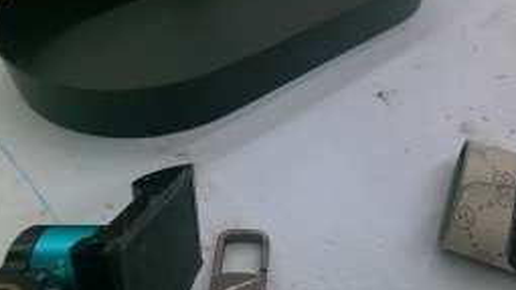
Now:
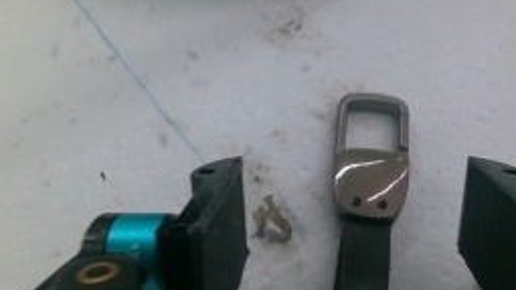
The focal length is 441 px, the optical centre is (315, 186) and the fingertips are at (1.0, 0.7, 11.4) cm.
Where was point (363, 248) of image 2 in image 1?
out of view
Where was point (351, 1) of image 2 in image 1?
[234, 155]
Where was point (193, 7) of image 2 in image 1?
[112, 167]
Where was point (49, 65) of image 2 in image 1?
out of view
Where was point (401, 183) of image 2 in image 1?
out of view
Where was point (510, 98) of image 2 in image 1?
[349, 223]
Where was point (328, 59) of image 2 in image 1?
[214, 203]
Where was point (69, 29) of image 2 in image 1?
[10, 190]
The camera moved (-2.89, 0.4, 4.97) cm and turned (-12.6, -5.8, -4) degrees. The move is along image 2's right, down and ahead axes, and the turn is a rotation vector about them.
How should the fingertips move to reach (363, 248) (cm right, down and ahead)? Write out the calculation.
Match in image 1: out of view, so can't triangulate
Depth ≈ 11.1 cm
Right of the camera = (x - centre x) × depth / focal length = (363 - 315) × 11.1 / 441 = 1.2 cm
Down from the camera = (y - centre y) × depth / focal length = (248 - 186) × 11.1 / 441 = 1.6 cm
Offset = (right, down, depth) - fingertips = (1.2, 1.6, 11.1) - (1.0, 0.7, 11.4) = (0.2, 0.9, -0.3) cm
Between the fingers? yes
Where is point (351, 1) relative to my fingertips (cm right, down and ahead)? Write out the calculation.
Match in image 1: (234, 155)
Lens distortion: small
Corrected for the turn = (234, 155) rotated by (12.6, 5.8, 4) degrees = (283, 51)
Shift in x = 283 - 351 = -68 px
Pixels from centre = 283 - 315 = -32 px
Depth = (focal length × move right - pixels from centre × move ahead) / shift = (441 × (-2.89) - (-32) × 4.97) / (-68) = (-1274.49 - (-159.04)) / (-68) = -1115.45 / (-68) = 16.4 cm
Right of the camera = (x - centre x) × depth / focal length = (351 - 315) × 16.4 / 441 = 1.3 cm
Down from the camera = (y - centre y) × depth / focal length = (1 - 186) × 16.4 / 441 = -6.9 cm
Offset = (right, down, depth) - fingertips = (1.3, -6.9, 16.4) - (1.0, 0.7, 11.4) = (0.3, -7.6, 5.0) cm
Between the fingers? no
